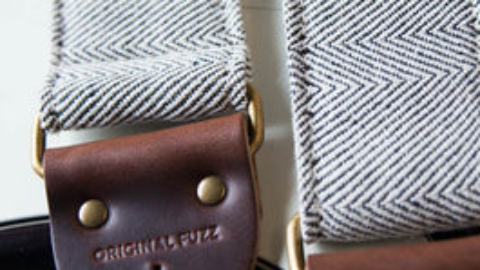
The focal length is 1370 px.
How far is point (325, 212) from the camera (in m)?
0.330
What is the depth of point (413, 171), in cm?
33.2
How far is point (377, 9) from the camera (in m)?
0.358
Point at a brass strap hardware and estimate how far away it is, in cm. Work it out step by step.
Position in the image: (250, 122)
Edge pixels: (31, 149), (261, 116)
Size in pixels = sqrt((261 - 31)^2 + (149 - 116)^2) = 232 px
Real size: about 5.9 cm
Distance from the camera = focal length * real size / size in pixels = 1370 * 5.9 / 232 = 34.8 cm
